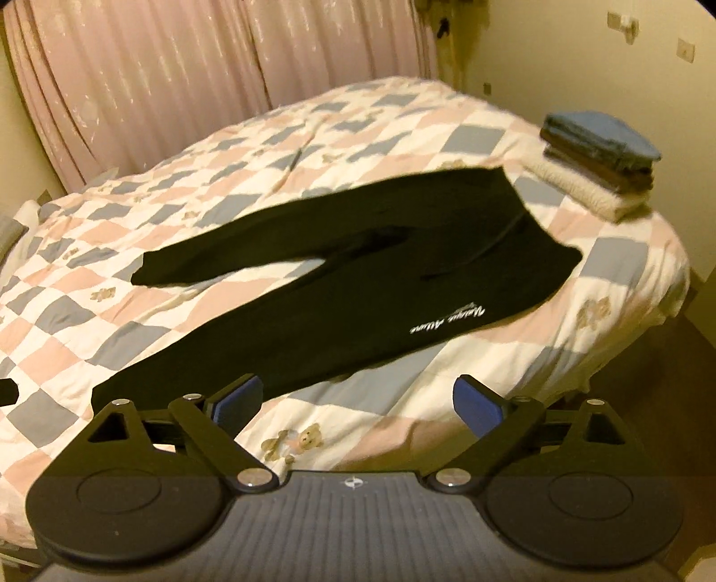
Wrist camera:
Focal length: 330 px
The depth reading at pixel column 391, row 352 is 0.44 meters.
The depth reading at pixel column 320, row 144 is 1.00 meters.
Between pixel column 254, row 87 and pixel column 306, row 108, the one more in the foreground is pixel column 306, row 108.
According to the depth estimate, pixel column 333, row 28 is 1.54 meters from the camera.
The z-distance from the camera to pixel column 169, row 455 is 0.06 meters.
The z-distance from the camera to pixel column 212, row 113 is 1.69 meters.
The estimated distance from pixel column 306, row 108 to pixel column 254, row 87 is 0.73 meters.
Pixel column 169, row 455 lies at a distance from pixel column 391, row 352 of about 0.39 meters.
